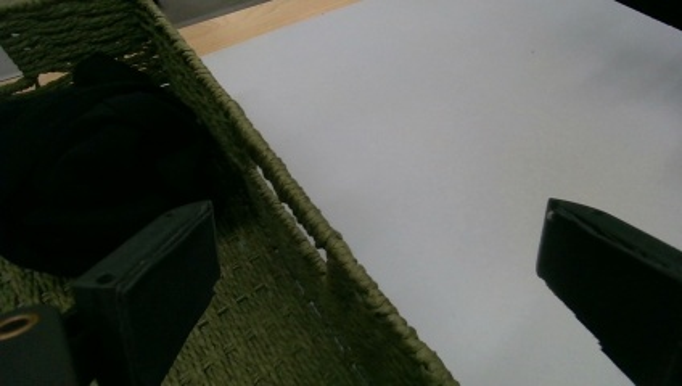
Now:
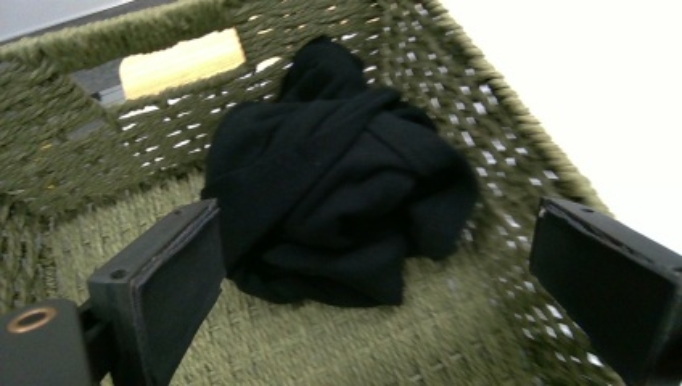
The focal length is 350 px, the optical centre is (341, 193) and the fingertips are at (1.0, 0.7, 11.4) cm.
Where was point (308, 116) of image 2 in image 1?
[51, 97]
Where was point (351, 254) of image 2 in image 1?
[108, 208]
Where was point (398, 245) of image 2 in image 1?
[158, 201]
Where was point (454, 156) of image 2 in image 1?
[172, 113]
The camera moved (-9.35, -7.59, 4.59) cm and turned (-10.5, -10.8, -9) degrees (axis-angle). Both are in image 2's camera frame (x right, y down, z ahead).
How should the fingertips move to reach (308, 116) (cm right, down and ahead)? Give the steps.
Same point in image 1: (51, 97)
Lens distortion: small
Corrected for the turn = (51, 97) rotated by (10.5, 10.8, 9) degrees = (153, 2)
Parallax in x = 153 − 308 = -155 px
Pixels from centre = 153 − 341 = -188 px
Depth = (focal length × move right − pixels from centre × move ahead) ÷ parallax = (350 × (-9.35) − (-188) × 4.59) ÷ (-155) = (-3272.5 − (-862.92)) ÷ (-155) = -2409.58 ÷ (-155) = 15.5 cm
Right of the camera = (x − centre x) × depth ÷ focal length = (308 − 341) × 15.5 ÷ 350 = -1.5 cm
Down from the camera = (y − centre y) × depth ÷ focal length = (116 − 193) × 15.5 ÷ 350 = -3.4 cm
Offset = (right, down, depth) − fingertips = (-1.5, -3.4, 15.5) − (1.0, 0.7, 11.4) = (-2.5, -4.1, 4.1) cm
Between the fingers? no
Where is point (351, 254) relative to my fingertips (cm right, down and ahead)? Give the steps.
Same point in image 1: (108, 208)
Lens distortion: small
Corrected for the turn = (108, 208) rotated by (10.5, 10.8, 9) degrees = (196, 116)
Parallax in x = 196 − 351 = -155 px
Pixels from centre = 196 − 341 = -145 px
Depth = (focal length × move right − pixels from centre × move ahead) ÷ parallax = (350 × (-9.35) − (-145) × 4.59) ÷ (-155) = (-3272.5 − (-665.55)) ÷ (-155) = -2606.95 ÷ (-155) = 16.8 cm
Right of the camera = (x − centre x) × depth ÷ focal length = (351 − 341) × 16.8 ÷ 350 = 0.5 cm
Down from the camera = (y − centre y) × depth ÷ focal length = (254 − 193) × 16.8 ÷ 350 = 2.9 cm
Offset = (right, down, depth) − fingertips = (0.5, 2.9, 16.8) − (1.0, 0.7, 11.4) = (-0.5, 2.2, 5.4) cm
Between the fingers? no
